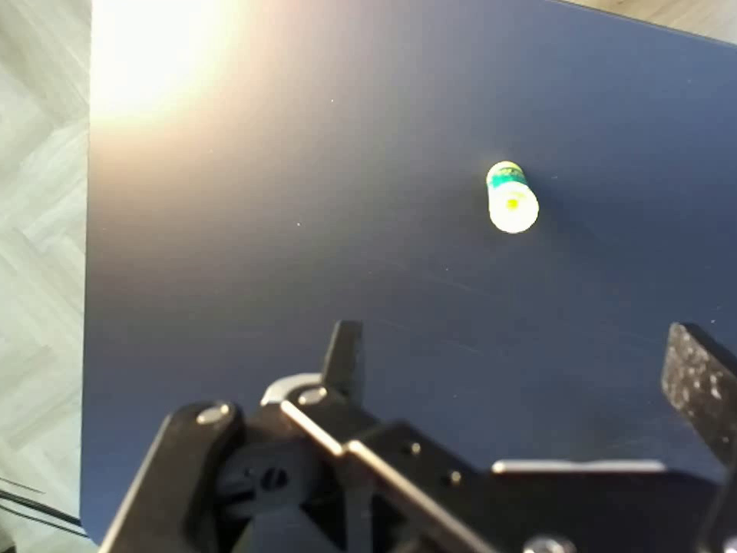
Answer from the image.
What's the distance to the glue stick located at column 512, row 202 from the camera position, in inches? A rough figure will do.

15in

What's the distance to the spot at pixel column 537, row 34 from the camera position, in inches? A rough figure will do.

17in

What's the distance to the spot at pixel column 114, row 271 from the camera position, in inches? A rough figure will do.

22in

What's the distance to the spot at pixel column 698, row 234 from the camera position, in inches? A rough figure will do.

18in

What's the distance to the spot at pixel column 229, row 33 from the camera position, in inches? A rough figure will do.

19in

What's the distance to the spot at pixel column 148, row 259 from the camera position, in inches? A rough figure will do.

22in

